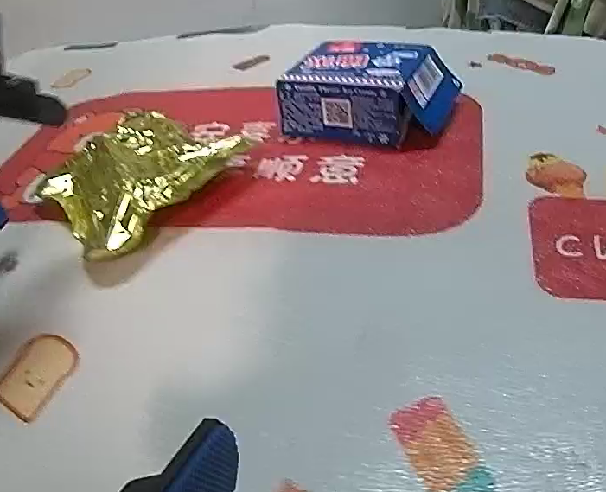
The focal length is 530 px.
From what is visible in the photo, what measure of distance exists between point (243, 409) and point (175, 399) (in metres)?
0.03

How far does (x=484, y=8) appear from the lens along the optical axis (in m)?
0.89

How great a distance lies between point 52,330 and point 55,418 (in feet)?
0.17

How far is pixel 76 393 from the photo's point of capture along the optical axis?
0.21 meters

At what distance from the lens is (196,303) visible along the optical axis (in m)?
0.24

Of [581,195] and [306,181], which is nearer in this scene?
[581,195]

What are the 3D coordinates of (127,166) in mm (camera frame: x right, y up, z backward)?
(-105, 46, -299)

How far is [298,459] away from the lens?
0.17 m

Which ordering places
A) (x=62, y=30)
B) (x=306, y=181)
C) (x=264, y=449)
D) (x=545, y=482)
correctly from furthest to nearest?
(x=62, y=30) → (x=306, y=181) → (x=264, y=449) → (x=545, y=482)

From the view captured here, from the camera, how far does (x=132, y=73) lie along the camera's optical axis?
19.97 inches

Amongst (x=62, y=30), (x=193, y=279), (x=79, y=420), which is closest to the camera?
(x=79, y=420)

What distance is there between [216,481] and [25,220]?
288 millimetres

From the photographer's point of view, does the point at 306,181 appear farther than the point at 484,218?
Yes

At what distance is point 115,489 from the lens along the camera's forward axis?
176 mm

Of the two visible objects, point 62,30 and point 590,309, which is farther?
point 62,30

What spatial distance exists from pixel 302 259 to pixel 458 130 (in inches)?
5.79

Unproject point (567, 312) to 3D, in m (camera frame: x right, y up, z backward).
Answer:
(0.109, -0.028, -0.201)

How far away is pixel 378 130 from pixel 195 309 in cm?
15.7

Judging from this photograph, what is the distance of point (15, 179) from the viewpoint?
1.235ft

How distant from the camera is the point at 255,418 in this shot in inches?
7.51

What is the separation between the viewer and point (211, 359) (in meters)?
0.22

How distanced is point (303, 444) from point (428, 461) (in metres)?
0.04

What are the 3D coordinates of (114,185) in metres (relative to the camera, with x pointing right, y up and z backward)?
(-0.110, 0.034, -0.291)
